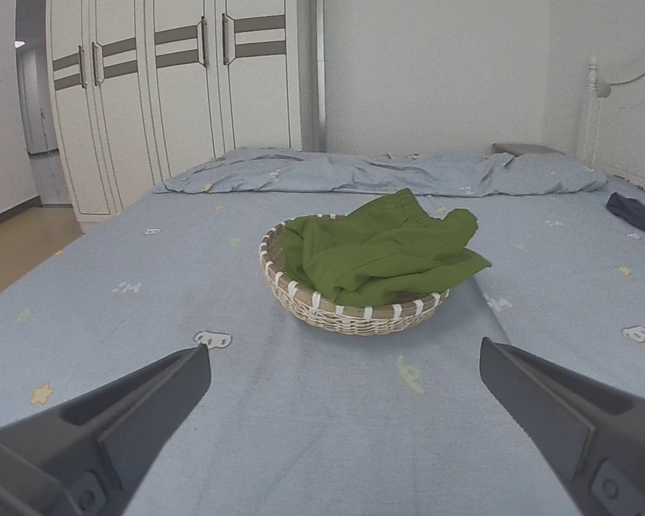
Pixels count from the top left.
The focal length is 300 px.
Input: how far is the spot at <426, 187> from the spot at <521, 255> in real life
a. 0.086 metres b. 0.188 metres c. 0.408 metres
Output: c
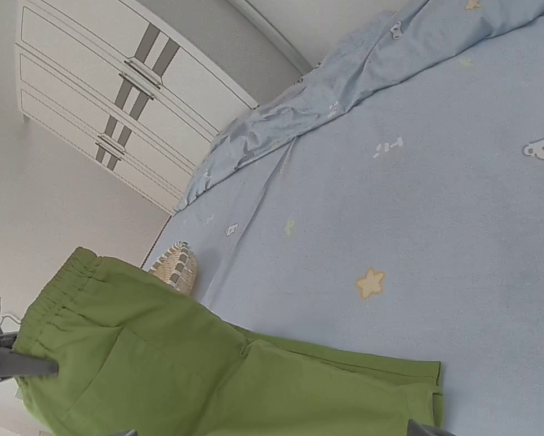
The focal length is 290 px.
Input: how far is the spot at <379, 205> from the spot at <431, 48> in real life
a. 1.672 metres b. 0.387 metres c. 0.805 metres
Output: b
